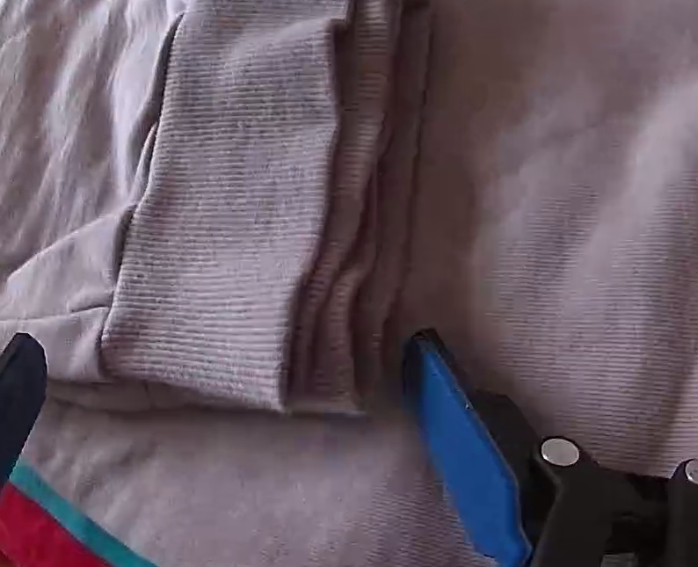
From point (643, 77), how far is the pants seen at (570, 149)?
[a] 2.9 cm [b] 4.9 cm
a
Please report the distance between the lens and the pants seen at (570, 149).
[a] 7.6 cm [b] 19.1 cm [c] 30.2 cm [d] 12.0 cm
d
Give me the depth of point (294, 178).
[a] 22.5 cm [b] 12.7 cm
b
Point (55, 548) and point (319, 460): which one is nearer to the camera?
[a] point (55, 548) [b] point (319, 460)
b
